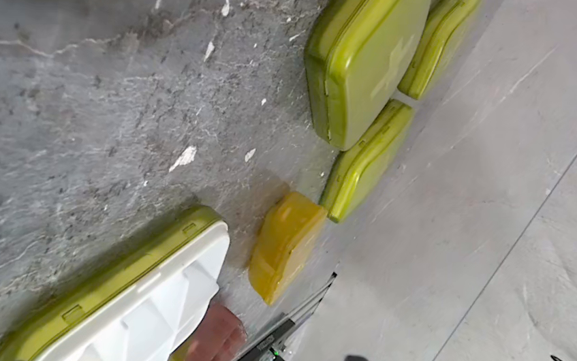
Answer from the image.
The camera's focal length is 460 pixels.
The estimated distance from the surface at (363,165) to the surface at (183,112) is 221 mm.
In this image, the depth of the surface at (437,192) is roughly 778 mm.
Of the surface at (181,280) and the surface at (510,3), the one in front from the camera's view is the surface at (181,280).
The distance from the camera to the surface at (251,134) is 189 mm.
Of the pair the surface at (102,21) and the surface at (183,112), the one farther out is the surface at (183,112).
